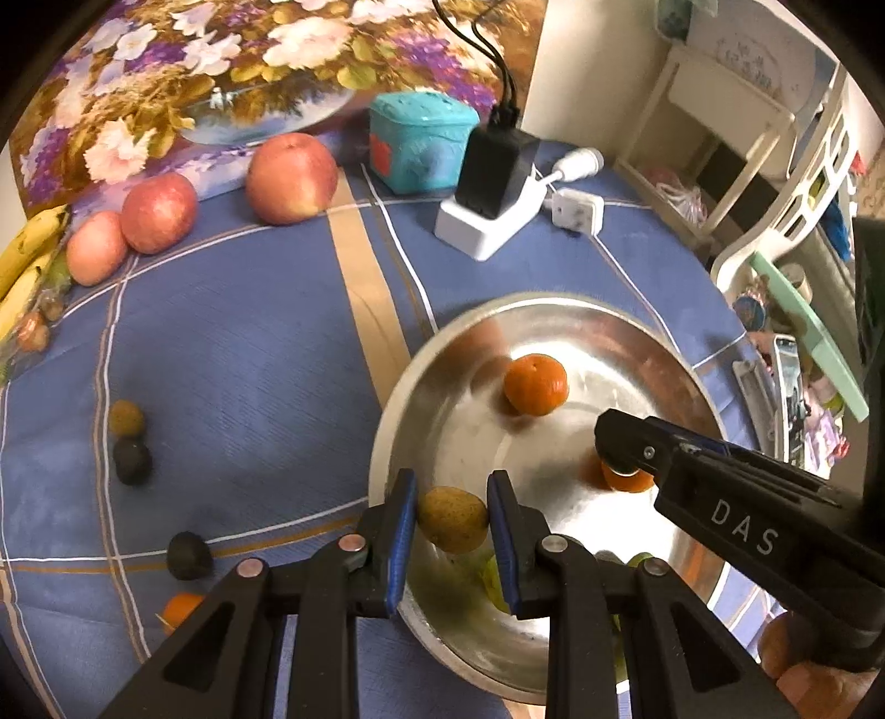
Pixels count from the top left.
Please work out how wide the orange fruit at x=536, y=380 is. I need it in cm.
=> 3.5
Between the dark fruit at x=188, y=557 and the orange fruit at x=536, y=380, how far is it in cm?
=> 20.0
